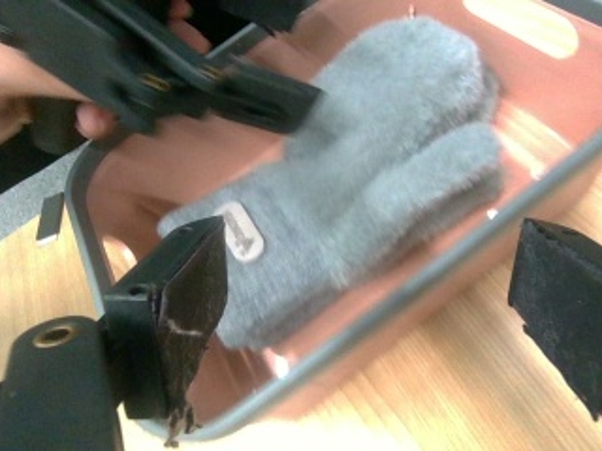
### How far away from the viewer does the mitten seen at column 382, row 153 sit?
(A) 10.3 cm (B) 21.0 cm
B

### Tell me the distance between the mitten seen at column 382, row 153 and the small pale label seen at column 241, row 230.
(A) 12.1 cm (B) 8.2 cm (C) 17.8 cm (D) 26.1 cm
B

### Let me know the depth of point column 377, row 239.
(A) 19.8 cm (B) 36.4 cm
A

### From point column 586, row 134, how far is point column 239, row 36?
(A) 21.5 cm (B) 12.5 cm
A

### I'm trying to figure out if the small pale label seen at column 241, row 230 or point column 170, row 374 is closer to the camera. Which?
(A) point column 170, row 374 (B) the small pale label seen at column 241, row 230
A

